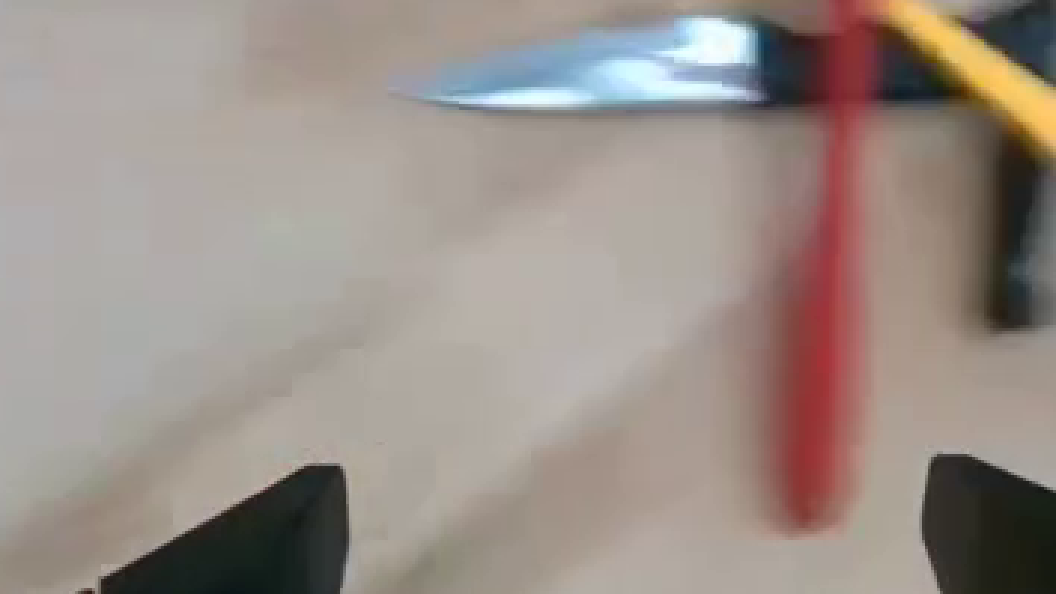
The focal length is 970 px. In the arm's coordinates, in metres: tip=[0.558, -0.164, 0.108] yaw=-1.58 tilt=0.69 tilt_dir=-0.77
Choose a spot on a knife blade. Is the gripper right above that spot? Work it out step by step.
Knife blade: pixel (604, 67)
Going straight down, the gripper lands at: (335, 474)
Offset right in the picture ~ 0.061 m
Offset up in the picture ~ 0.098 m
Picture right, in the arm's axes = (cos(yaw), sin(yaw)) = (cos(-1.58), sin(-1.58)) = (-0.009, -1.000)
Picture up, in the arm's axes = (-sin(yaw), cos(yaw)) = (1.000, -0.009)
Move = offset right * picture right + offset up * picture up = 0.061 * (-0.009, -1.000) + 0.098 * (1.000, -0.009) = (0.097, -0.062) m
Target = tip + move = (0.558, -0.164) + (0.097, -0.062) = (0.655, -0.226) m
Length of the move = sqrt(0.097**2 + (-0.062)**2) = 0.115 m
Lined up (within 0.02 m)? 0.115 >= 0.02, so no
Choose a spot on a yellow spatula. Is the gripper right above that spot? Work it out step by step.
Yellow spatula: pixel (890, 7)
Going straight down, the gripper lands at: (335, 474)
Offset right in the picture ~ 0.137 m
Offset up in the picture ~ 0.121 m
Picture right, in the arm's axes = (cos(yaw), sin(yaw)) = (cos(-1.58), sin(-1.58)) = (-0.009, -1.000)
Picture up, in the arm's axes = (-sin(yaw), cos(yaw)) = (1.000, -0.009)
Move = offset right * picture right + offset up * picture up = 0.137 * (-0.009, -1.000) + 0.121 * (1.000, -0.009) = (0.120, -0.138) m
Target = tip + move = (0.558, -0.164) + (0.120, -0.138) = (0.678, -0.302) m
Length of the move = sqrt(0.120**2 + (-0.138)**2) = 0.183 m
Lined up (within 0.02 m)? 0.183 >= 0.02, so no
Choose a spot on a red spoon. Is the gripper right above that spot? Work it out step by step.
Red spoon: pixel (839, 132)
Going straight down, the gripper lands at: (335, 474)
Offset right in the picture ~ 0.119 m
Offset up in the picture ~ 0.085 m
Picture right, in the arm's axes = (cos(yaw), sin(yaw)) = (cos(-1.58), sin(-1.58)) = (-0.009, -1.000)
Picture up, in the arm's axes = (-sin(yaw), cos(yaw)) = (1.000, -0.009)
Move = offset right * picture right + offset up * picture up = 0.119 * (-0.009, -1.000) + 0.085 * (1.000, -0.009) = (0.084, -0.120) m
Target = tip + move = (0.558, -0.164) + (0.084, -0.120) = (0.642, -0.284) m
Length of the move = sqrt(0.084**2 + (-0.120)**2) = 0.146 m
Lined up (within 0.02 m)? 0.146 >= 0.02, so no
